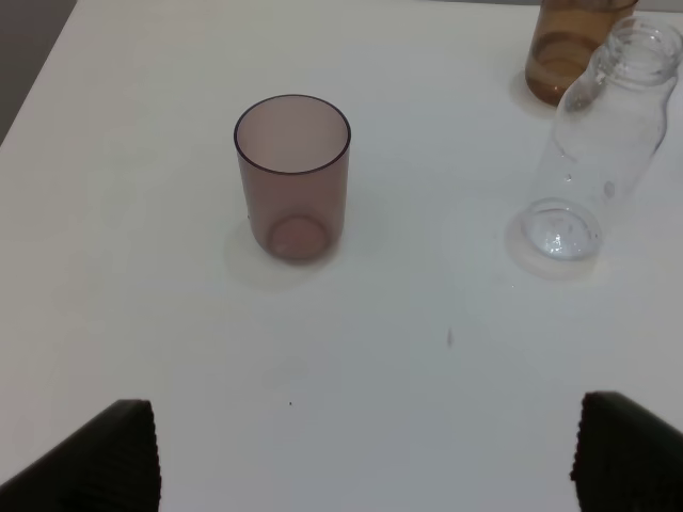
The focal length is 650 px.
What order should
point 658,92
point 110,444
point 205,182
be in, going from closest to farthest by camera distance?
point 110,444, point 658,92, point 205,182

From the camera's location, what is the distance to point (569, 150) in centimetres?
38.6

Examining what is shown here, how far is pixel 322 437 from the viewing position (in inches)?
14.28

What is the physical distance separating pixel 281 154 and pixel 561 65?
0.249m

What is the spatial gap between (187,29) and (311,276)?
1.017 ft

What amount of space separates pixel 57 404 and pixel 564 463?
0.284m

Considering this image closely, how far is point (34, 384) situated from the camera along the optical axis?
0.379 m

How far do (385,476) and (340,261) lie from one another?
0.147 meters

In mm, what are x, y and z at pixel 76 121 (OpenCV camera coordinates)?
(-211, -104, 523)

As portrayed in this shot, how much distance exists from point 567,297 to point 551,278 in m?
0.016

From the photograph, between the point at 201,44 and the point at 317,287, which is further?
the point at 201,44

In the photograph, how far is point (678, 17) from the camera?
644 millimetres

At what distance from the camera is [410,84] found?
56.4 centimetres

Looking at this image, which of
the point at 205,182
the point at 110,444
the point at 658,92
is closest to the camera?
the point at 110,444

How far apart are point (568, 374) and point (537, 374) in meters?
0.018

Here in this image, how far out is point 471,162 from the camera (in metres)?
0.505

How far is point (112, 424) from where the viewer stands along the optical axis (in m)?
0.105

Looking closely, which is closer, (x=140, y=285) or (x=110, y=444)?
(x=110, y=444)

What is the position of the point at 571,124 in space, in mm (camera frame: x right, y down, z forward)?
(132, -73, 373)

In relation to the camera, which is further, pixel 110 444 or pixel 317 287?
pixel 317 287

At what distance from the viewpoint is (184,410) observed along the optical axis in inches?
14.61

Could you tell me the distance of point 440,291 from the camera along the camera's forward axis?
427 millimetres

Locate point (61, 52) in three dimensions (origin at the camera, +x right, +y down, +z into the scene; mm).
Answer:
(-247, -176, 580)
